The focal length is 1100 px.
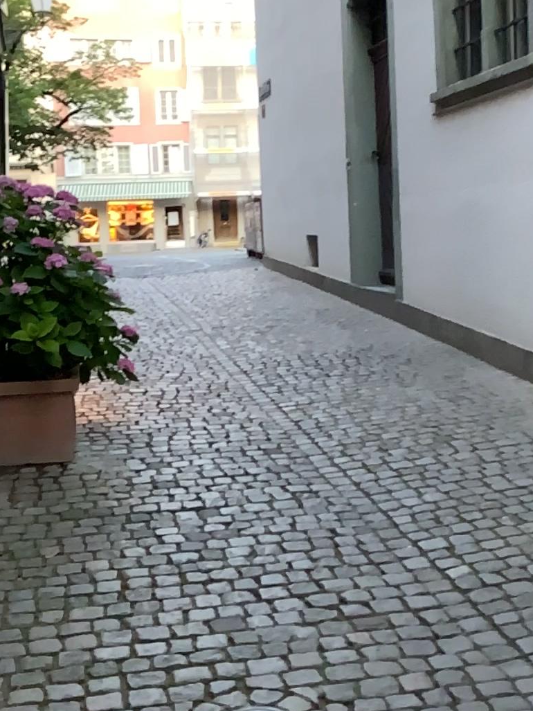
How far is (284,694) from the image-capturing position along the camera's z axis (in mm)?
2923

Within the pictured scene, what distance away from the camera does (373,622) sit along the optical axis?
335 cm

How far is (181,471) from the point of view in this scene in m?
4.94

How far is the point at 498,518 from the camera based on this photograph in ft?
13.7

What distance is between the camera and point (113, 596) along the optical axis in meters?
3.58

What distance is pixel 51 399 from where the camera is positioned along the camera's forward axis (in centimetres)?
494

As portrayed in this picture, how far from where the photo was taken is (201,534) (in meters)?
4.15
